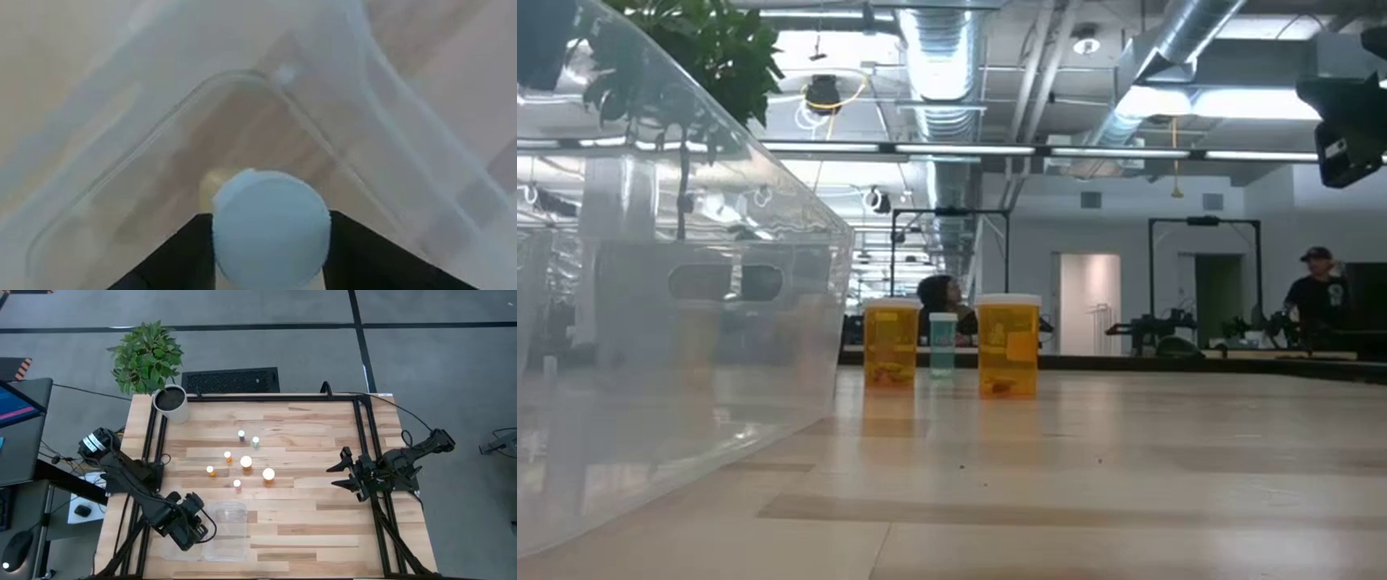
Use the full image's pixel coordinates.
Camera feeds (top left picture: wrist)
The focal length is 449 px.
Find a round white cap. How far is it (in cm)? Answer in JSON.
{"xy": [271, 231], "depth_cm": 9.4}
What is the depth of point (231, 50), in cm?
16.1
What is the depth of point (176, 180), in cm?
16.6
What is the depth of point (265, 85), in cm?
16.3
